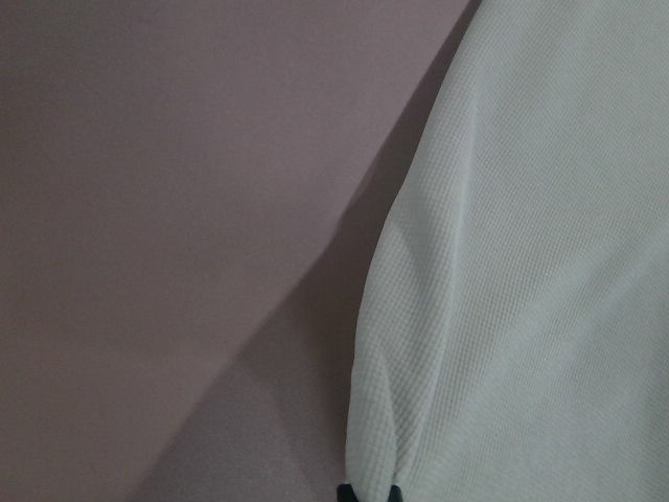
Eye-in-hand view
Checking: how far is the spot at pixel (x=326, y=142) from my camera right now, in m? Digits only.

0.22

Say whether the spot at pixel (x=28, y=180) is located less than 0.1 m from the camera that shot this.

No

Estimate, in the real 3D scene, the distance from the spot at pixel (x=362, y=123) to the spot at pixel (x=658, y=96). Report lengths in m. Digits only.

0.18

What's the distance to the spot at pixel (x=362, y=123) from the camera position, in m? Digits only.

0.23

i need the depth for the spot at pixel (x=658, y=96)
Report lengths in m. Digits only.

0.27

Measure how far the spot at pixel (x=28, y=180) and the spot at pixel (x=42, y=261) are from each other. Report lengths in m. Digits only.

0.03

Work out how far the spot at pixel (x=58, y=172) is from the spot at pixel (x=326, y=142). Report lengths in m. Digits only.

0.11

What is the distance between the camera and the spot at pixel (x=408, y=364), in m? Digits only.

0.17

